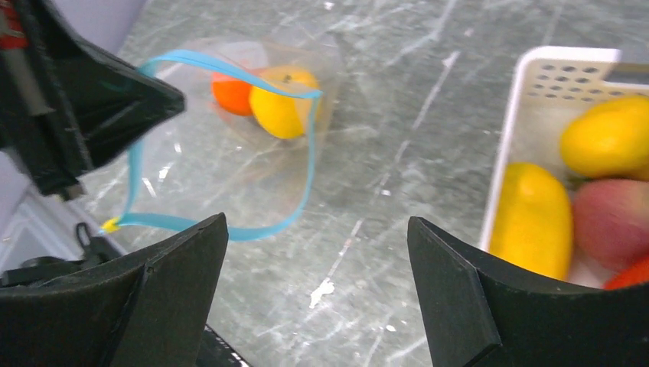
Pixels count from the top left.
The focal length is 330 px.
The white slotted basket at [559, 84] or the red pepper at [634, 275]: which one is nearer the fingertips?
the red pepper
